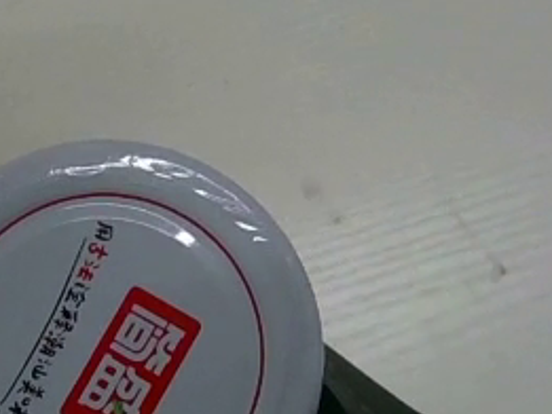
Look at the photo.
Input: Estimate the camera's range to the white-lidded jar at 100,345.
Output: About 10.7cm.
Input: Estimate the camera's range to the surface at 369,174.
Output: About 29.4cm.
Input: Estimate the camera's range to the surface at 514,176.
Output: About 29.7cm.
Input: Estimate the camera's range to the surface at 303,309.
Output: About 11.4cm.
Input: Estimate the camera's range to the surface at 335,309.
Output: About 27.8cm.
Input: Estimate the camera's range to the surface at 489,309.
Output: About 28.1cm.
